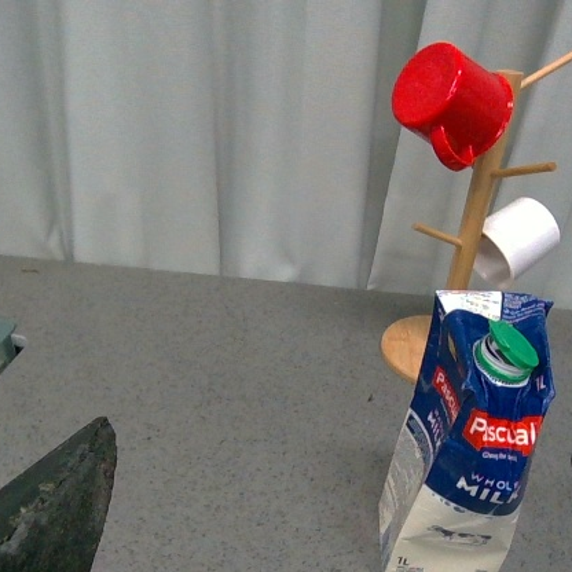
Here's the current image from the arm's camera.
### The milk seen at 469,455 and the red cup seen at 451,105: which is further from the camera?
red cup

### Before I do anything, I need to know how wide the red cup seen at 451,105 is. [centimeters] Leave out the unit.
9.2

